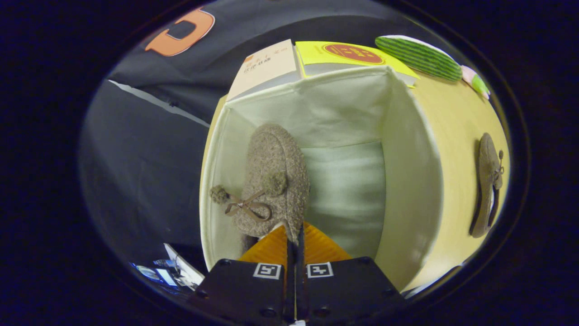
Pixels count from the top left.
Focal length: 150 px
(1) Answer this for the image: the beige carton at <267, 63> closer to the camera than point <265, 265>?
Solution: Nope
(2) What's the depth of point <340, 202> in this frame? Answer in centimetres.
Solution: Approximately 23.9 centimetres.
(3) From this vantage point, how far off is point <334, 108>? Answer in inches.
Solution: That's 6.0 inches.
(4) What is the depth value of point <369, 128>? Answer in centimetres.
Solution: 18.9 centimetres, roughly.
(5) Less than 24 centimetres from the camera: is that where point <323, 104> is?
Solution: Yep
